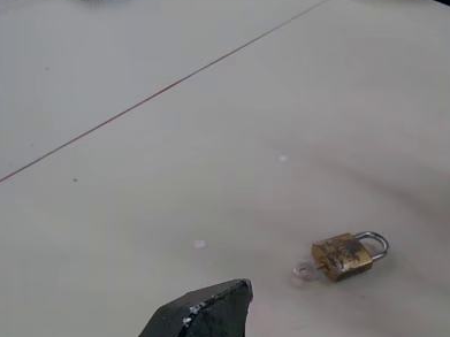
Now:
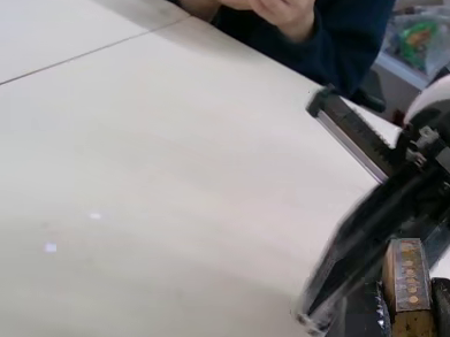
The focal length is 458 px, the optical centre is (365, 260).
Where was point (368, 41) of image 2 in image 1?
out of view
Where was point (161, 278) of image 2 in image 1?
[359, 179]
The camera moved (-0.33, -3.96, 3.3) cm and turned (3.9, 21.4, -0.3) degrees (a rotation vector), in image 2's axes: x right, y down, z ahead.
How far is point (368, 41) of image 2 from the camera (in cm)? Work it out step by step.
Same point in image 1: out of view, so can't triangulate
Depth by eye ≈ 70.4 cm
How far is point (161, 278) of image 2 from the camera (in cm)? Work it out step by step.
Same point in image 1: (359, 179)
Lens distortion: small
Corrected for the turn = (359, 179) rotated by (-3.9, -21.4, 0.3) degrees = (180, 206)
Parallax in y = 206 - 278 = -72 px
Pixels from centre = 206 - 260 = -54 px
Depth = (focal length × move down - pixels from centre × move ahead) / parallax = (458 × (-3.96) - (-54) × 3.3) / (-72) = (-1813.68 - (-178.2)) / (-72) = -1635.48 / (-72) = 22.7 cm
